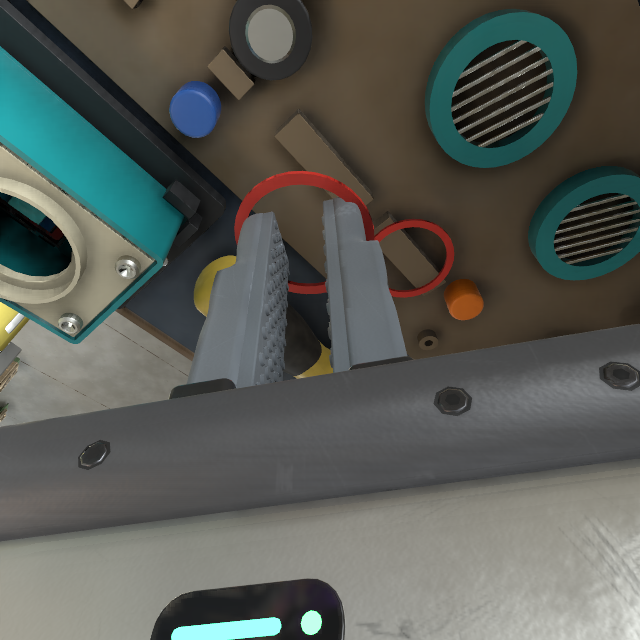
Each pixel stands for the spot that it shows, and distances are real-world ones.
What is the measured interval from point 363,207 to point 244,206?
0.119 ft

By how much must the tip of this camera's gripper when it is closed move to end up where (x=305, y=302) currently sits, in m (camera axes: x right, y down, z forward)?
(-0.003, 0.018, 0.111)

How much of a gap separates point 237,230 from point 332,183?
0.113ft

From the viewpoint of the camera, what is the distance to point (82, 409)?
1.625 meters

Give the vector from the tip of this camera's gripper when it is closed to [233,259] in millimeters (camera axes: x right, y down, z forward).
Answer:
(-38, -2, 78)

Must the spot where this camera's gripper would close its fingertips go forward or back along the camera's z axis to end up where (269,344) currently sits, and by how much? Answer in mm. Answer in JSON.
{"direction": "back", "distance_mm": 45}

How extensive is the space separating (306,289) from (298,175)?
4.2 cm

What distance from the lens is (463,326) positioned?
0.269 metres

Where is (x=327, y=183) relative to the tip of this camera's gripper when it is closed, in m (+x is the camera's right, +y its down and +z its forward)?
(0.007, -0.011, -0.016)

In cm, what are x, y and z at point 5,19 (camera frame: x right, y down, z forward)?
(-11.4, -10.8, 16.7)

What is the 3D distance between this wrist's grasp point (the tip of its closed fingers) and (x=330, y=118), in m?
0.072

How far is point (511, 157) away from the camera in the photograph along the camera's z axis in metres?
0.196

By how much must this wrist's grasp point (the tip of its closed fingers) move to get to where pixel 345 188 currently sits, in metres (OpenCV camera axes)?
(0.012, -0.010, -0.016)

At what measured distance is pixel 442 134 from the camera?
7.44 inches

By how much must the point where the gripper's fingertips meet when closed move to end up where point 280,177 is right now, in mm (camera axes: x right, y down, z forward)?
(-7, -13, -16)

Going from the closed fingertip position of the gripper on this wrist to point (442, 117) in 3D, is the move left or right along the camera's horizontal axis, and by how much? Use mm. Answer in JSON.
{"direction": "right", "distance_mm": 54}

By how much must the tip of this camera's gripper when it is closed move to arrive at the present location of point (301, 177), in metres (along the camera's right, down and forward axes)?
(0.000, -0.013, -0.017)

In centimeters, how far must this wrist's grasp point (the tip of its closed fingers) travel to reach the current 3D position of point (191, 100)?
7.5

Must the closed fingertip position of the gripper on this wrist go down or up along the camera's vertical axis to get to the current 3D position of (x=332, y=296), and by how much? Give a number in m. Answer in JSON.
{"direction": "down", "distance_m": 0.023}

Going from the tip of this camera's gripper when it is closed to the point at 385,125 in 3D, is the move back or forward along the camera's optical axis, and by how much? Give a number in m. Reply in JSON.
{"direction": "forward", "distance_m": 0.046}
